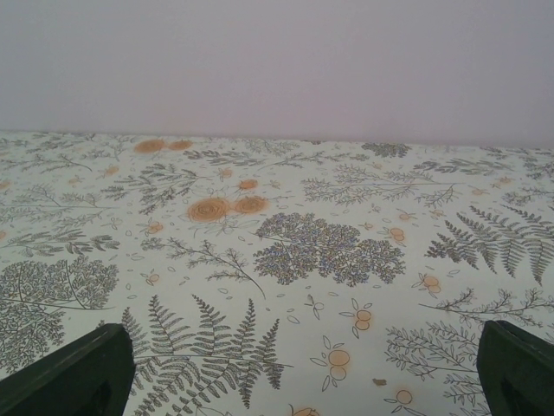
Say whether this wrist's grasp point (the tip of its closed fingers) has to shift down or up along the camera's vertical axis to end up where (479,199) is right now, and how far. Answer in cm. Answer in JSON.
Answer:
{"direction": "up", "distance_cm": 4.3}

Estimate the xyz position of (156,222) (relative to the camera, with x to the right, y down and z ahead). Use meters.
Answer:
(-0.112, 0.013, 0.356)

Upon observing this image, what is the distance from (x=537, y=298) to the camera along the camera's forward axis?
0.809ft

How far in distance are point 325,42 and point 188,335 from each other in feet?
1.08

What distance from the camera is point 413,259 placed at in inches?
11.35

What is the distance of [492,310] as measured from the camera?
24.2 cm

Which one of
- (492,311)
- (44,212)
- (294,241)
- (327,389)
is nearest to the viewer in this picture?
(327,389)

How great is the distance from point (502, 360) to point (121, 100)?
0.52 m

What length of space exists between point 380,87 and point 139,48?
29.0 cm

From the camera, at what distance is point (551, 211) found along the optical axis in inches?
12.78

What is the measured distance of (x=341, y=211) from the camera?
13.75 inches

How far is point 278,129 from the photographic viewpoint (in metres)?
0.48

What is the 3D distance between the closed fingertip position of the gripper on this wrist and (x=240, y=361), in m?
0.15

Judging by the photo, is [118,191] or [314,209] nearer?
[314,209]

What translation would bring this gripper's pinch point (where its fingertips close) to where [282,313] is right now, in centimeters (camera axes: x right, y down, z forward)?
(-0.4, 3.8, 16.3)

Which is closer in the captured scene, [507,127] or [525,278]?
[525,278]

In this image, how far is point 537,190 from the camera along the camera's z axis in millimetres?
351

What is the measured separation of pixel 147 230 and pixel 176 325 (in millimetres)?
119

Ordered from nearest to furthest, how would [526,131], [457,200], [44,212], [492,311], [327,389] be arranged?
1. [327,389]
2. [492,311]
3. [457,200]
4. [44,212]
5. [526,131]

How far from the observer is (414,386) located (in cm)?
20.6

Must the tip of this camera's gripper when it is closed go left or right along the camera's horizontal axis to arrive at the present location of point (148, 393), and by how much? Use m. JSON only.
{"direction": "left", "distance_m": 0.083}

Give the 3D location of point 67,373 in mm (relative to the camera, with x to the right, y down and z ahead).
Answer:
(-41, 32, 75)

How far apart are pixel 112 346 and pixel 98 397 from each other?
0.036ft

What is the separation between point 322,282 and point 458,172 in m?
0.22

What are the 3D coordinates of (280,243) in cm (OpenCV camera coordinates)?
(0.3, 3.0, 31.9)

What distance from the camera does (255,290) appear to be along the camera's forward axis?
277 millimetres

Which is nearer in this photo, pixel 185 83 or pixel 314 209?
pixel 314 209
